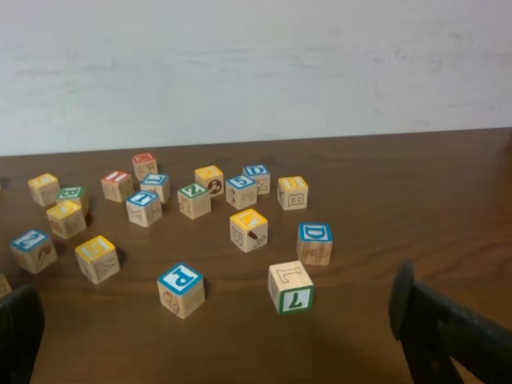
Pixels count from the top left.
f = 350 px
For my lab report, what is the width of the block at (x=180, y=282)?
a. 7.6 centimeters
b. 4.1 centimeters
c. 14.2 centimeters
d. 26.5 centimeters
b.
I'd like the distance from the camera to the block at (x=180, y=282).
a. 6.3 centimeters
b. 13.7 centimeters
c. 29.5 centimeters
c.
